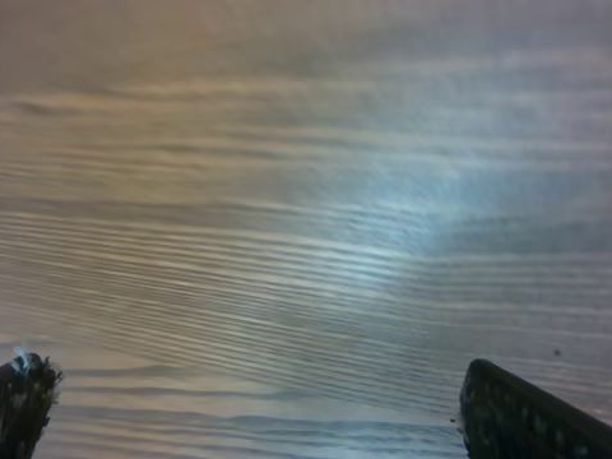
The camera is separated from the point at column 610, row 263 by 18 cm.
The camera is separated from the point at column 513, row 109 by 19 cm.
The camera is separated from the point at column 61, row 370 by 24 cm.
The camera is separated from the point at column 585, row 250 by 18 cm.
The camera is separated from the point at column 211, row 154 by 23 cm.
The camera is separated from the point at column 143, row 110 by 24 cm.
